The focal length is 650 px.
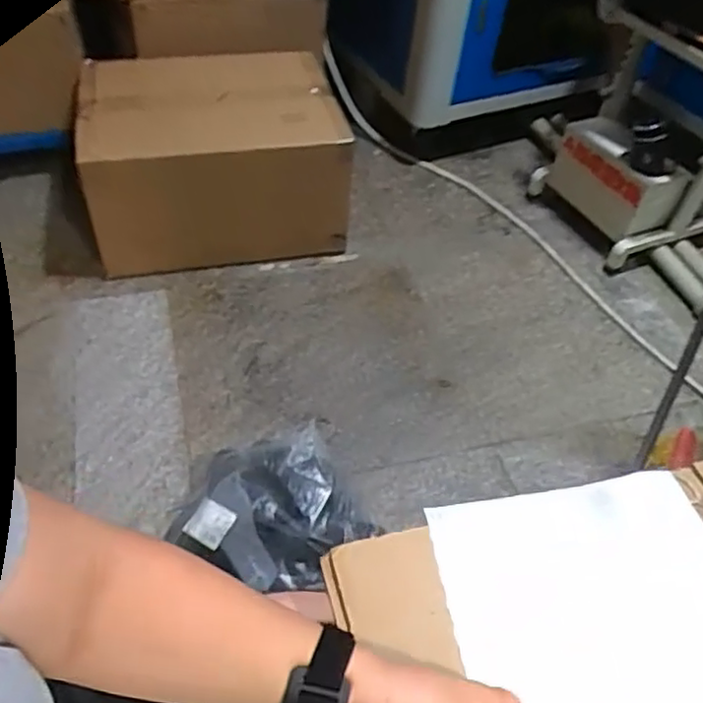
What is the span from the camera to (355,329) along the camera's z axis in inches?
62.41

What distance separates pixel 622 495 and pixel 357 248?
1231mm

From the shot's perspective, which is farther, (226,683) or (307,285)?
(307,285)

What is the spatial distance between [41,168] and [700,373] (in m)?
1.78

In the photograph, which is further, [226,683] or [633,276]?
[633,276]

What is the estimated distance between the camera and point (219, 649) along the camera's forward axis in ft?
1.22

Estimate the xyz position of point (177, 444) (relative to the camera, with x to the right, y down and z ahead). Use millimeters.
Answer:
(-355, 190, 1334)

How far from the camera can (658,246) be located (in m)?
1.77

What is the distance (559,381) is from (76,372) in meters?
1.09

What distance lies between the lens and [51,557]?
356mm

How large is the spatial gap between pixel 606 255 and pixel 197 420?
3.869 ft

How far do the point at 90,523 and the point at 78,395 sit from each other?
113.8cm

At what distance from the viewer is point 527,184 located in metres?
1.96

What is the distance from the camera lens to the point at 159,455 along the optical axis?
1324mm

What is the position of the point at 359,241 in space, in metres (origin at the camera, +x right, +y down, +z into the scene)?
(0.022, -0.295, 1.757)

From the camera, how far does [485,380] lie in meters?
1.47

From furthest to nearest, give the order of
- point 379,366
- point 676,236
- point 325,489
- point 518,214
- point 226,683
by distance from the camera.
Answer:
point 518,214 → point 676,236 → point 379,366 → point 325,489 → point 226,683

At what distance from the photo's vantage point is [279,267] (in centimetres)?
167.8

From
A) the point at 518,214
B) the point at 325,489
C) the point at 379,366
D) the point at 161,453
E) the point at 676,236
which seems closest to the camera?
the point at 325,489

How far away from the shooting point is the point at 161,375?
142.8cm

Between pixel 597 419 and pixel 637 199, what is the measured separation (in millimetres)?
591

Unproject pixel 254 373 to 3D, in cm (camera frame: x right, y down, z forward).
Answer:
(-21.7, 5.0, 146.2)

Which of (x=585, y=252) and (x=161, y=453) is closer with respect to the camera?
(x=161, y=453)
